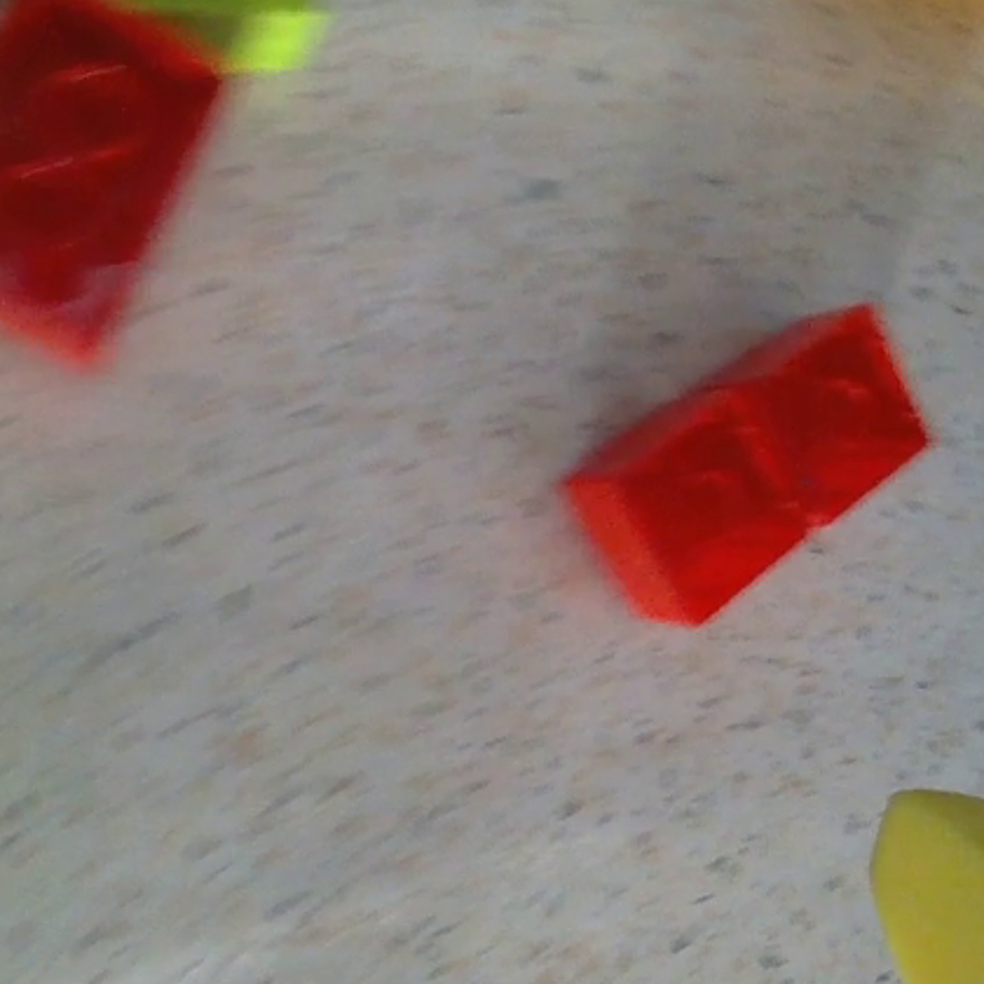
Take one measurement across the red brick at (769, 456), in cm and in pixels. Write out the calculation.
True span: about 6.7 cm
Endpoints: (607, 562), (898, 372)
Span in the image = sqrt((898 - 607)^2 + (562 - 372)^2) = 348 px
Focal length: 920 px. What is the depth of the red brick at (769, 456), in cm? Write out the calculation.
Depth = focal length * true span / span in the image = 920 * 6.7 / 348 = 17.7 cm
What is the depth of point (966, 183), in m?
0.210
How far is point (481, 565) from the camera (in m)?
0.171
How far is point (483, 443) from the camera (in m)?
0.171
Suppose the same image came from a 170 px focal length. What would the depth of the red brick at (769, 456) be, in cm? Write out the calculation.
Depth = focal length * true span / span in the image = 170 * 6.7 / 348 = 3.3 cm
